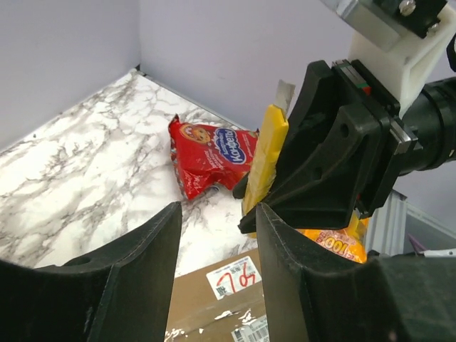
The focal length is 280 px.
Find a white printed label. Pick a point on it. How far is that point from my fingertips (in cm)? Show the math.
Where the fingertips would meet: pixel (217, 209), depth ≈ 14.9 cm
White printed label: pixel (239, 274), depth ≈ 41.6 cm
Forward = object depth - fingertip depth = 41.6 - 14.9 = 26.7 cm
Right of the fingertips ≈ 2.1 cm
Down from the fingertips ≈ 13.1 cm
Straight-line distance = sqrt(forward^2 + right^2 + down^2) = sqrt(26.7^2 + 2.1^2 + 13.1^2) = 29.8 cm
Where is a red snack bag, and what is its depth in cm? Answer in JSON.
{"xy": [209, 154], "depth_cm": 57.1}
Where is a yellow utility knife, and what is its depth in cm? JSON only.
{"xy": [274, 127], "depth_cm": 15.1}
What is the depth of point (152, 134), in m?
0.667
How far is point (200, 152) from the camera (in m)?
0.568
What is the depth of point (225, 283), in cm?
40.4
